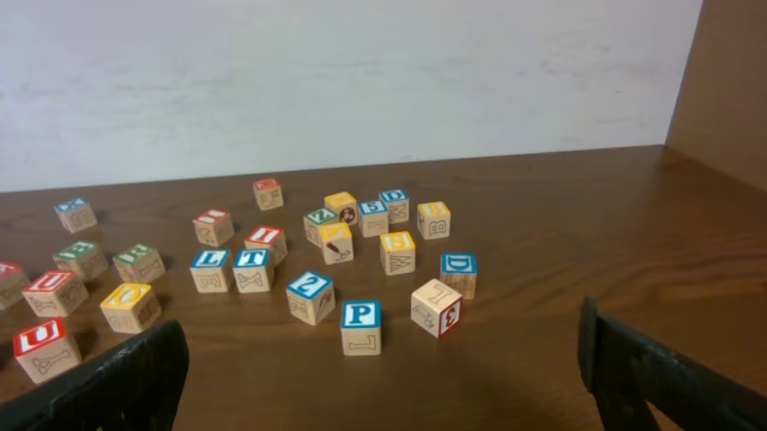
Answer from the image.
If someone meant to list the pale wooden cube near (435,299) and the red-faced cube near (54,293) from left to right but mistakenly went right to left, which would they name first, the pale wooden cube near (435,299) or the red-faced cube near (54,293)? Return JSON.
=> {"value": "the pale wooden cube"}
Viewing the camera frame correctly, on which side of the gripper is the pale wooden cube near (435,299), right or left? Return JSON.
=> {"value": "right"}
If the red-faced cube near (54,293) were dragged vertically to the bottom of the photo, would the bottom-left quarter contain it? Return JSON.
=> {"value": "yes"}
